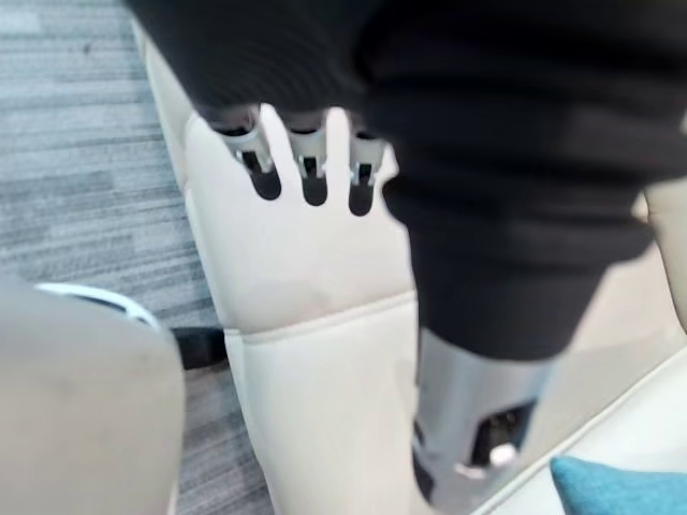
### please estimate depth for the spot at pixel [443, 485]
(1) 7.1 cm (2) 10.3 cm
1

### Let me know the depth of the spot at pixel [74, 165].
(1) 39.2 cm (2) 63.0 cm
2

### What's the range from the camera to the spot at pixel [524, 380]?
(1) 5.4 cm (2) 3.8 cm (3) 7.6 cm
1

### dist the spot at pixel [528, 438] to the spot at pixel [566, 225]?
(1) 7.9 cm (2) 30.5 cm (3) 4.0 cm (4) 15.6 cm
2

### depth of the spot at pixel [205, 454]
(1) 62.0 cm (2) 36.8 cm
1

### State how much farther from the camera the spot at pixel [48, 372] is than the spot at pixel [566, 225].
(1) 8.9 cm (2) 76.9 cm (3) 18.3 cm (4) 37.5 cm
1

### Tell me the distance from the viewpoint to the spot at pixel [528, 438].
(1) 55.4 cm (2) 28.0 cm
2

